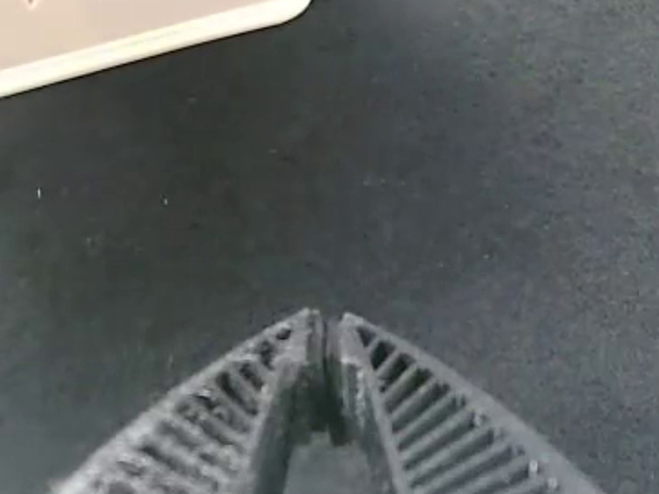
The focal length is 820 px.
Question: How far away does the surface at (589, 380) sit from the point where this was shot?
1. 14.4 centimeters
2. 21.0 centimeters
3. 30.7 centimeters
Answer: 2

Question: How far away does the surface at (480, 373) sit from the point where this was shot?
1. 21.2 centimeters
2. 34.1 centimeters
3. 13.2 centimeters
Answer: 1

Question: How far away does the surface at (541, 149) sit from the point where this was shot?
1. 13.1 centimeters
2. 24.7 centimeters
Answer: 2

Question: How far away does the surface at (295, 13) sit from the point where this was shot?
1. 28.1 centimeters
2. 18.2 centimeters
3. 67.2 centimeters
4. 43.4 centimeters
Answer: 1

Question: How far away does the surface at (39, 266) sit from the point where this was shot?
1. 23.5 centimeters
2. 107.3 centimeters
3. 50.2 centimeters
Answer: 1

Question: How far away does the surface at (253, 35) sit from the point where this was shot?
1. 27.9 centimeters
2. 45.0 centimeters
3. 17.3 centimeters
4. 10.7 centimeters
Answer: 1

